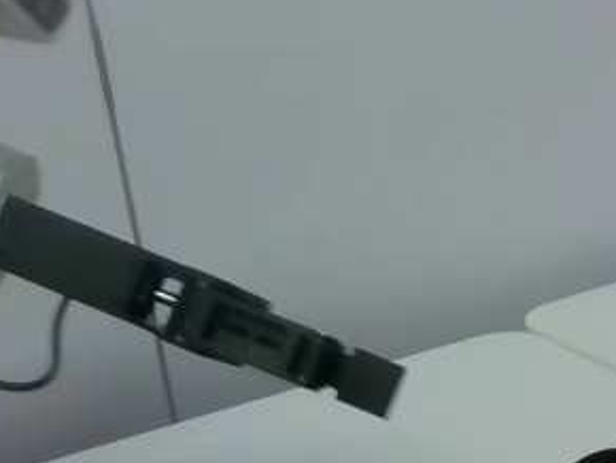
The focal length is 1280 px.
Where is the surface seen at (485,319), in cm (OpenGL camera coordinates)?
(11.9, -5.9, -86.8)

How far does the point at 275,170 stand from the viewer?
79.9 cm

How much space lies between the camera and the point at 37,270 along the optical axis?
445 mm

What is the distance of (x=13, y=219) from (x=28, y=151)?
1.035ft

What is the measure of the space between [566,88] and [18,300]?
14.73 inches

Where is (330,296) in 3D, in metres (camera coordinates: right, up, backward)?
(0.014, -0.042, -0.831)

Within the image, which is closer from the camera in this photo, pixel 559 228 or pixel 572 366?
pixel 572 366

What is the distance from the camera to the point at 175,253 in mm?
795

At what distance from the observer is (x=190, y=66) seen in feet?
2.518

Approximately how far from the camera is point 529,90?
83.6 cm

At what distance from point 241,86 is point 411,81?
110mm

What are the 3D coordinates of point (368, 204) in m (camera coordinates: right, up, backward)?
(0.039, 0.017, -0.823)

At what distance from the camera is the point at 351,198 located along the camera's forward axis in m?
0.819

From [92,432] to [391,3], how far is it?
0.324 meters

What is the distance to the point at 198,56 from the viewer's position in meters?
0.767

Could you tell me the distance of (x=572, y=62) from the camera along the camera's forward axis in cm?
84.0

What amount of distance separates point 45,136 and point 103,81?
1.84 inches

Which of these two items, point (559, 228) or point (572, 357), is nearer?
point (572, 357)

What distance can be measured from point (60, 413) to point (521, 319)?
12.37 inches

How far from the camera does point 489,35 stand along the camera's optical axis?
0.818 metres
